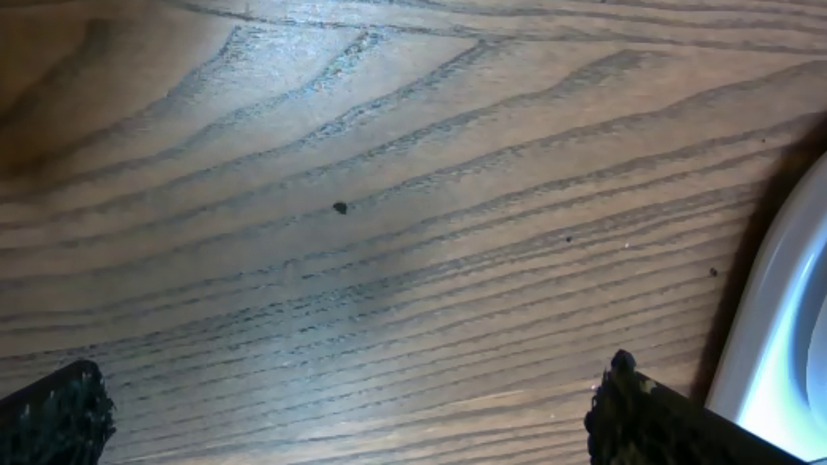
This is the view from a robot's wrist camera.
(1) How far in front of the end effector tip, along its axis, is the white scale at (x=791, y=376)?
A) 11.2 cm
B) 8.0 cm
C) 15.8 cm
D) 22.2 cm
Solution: B)
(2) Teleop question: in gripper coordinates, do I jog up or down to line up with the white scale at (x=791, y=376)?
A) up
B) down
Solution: B)
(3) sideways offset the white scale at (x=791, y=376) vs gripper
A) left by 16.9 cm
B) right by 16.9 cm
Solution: B)
